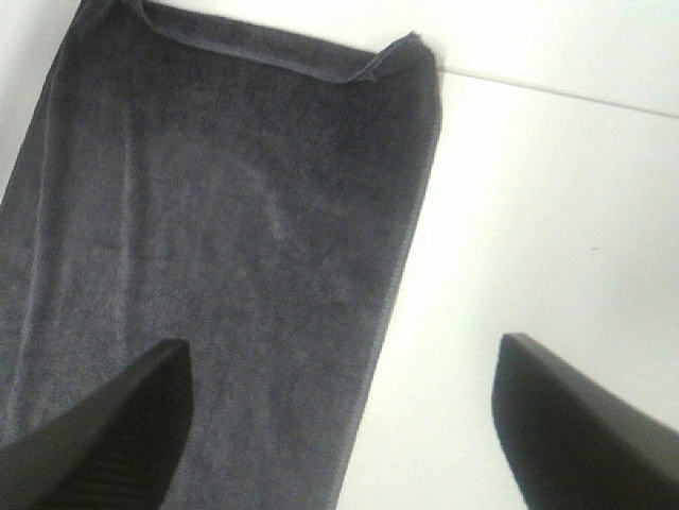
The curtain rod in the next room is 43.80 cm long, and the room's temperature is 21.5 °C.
<question>From the camera's point of view, is the spot at (91,49) or the spot at (632,60) farther away?</question>
<answer>spot at (91,49)</answer>
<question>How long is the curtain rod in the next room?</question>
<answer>The curtain rod is 43.80 cm long.</answer>
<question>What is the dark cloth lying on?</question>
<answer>The dark cloth is lying on a flat white surface.</answer>
<question>Estimate how far from the lens the spot at (168,363) is. (in centimeters) Number only.</question>
<answer>10.5</answer>
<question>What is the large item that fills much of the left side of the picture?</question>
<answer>A dark grey cloth</answer>
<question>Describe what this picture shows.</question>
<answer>A dark grey cloth with a folded top edge lies on a white surface, with two blurry dark gripper fingers at the bottom of the view.</answer>
